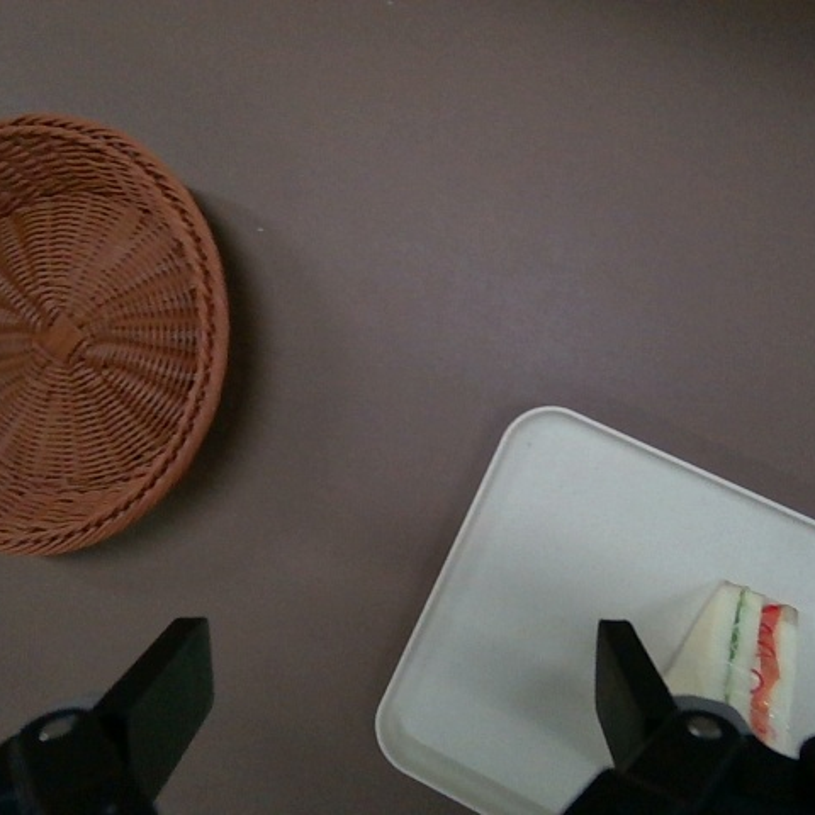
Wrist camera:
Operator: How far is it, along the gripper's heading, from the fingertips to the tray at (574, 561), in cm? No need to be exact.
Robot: 26 cm
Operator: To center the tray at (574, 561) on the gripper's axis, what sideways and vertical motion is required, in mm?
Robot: Right 90 mm, down 86 mm
